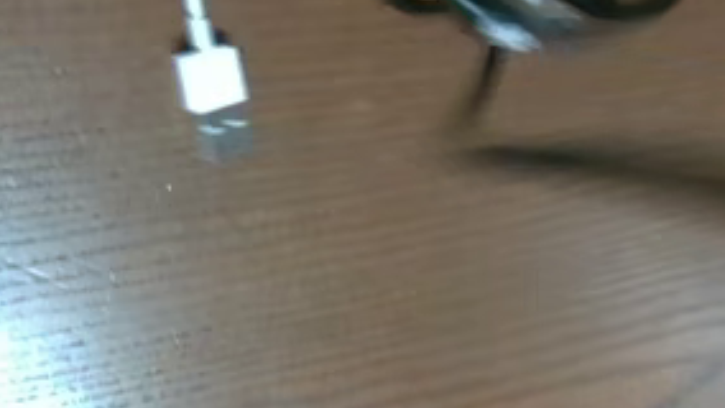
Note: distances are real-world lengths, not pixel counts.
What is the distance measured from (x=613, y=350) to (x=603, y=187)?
70mm

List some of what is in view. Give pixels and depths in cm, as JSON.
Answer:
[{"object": "white plug", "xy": [215, 82], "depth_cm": 20.1}]

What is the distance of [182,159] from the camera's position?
204 mm

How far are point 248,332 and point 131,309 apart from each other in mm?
36

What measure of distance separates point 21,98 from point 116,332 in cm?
6.7

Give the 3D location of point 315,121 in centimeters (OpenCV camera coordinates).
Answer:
(-1.3, -2.2, 22.1)

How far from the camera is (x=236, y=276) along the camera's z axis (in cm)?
22.3

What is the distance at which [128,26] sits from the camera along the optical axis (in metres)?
0.18

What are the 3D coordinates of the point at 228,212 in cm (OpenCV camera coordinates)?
(-3.6, 0.2, 21.6)

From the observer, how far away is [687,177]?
0.31m

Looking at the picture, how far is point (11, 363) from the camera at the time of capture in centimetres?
19.7

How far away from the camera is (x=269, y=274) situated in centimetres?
22.9

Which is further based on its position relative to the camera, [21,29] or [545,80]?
[545,80]

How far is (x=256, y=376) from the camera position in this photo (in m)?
0.24

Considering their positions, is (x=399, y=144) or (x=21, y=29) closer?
(x=21, y=29)

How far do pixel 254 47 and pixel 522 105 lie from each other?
0.09 meters

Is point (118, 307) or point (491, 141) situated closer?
point (118, 307)

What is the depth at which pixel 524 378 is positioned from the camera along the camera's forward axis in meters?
0.30
